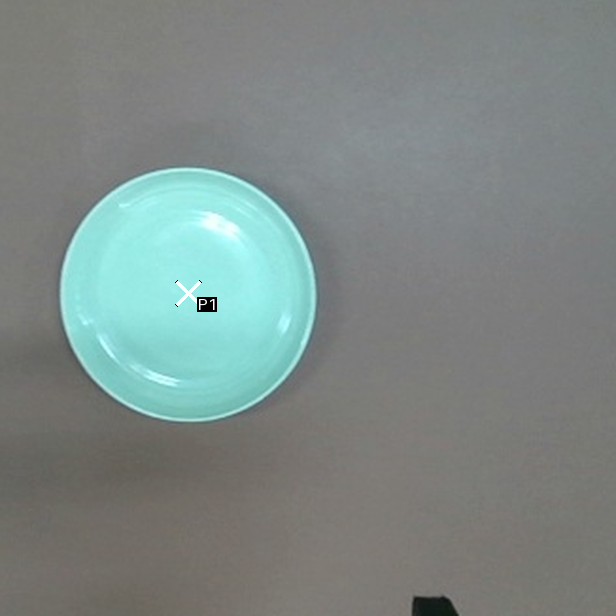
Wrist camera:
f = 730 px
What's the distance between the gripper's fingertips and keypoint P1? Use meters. About 0.440 metres
